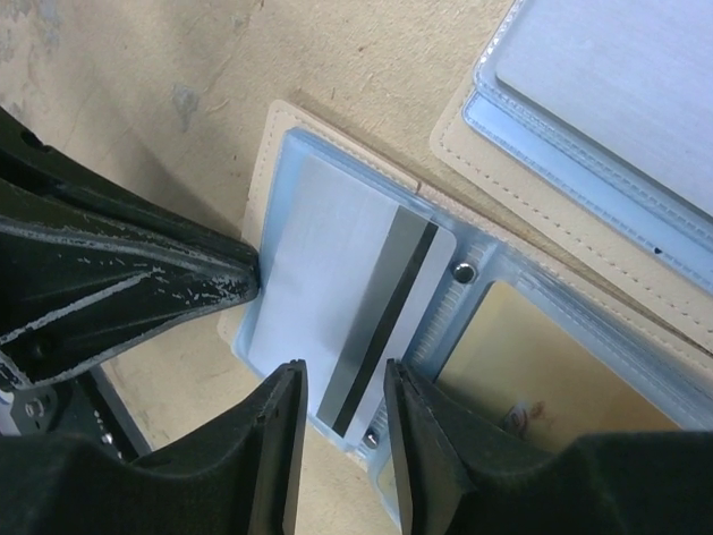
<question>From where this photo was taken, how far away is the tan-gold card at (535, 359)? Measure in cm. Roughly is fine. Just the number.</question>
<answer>13</answer>
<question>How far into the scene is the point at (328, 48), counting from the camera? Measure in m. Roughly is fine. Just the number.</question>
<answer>0.15</answer>
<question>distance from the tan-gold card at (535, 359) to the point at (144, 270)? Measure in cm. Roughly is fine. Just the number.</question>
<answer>12</answer>
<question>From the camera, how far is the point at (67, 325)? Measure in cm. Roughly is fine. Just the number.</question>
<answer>17</answer>
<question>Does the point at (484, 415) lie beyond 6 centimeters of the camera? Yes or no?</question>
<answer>yes</answer>
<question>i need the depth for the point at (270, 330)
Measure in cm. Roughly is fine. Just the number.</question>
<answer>19</answer>
